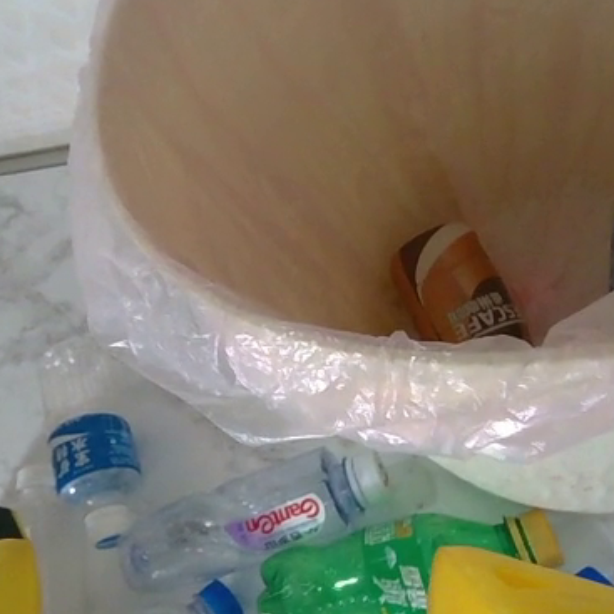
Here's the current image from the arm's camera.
Question: Suppose the image is cut down the middle and the two halves trade places. Would the brown-labelled bottle @ (459, 286) then sit in the right-hand half?
Answer: No.

Question: To separate the brown-labelled bottle @ (459, 286) from the gripper, is it good advice to move the brown-labelled bottle @ (459, 286) toward the camera image's left?
Answer: No.

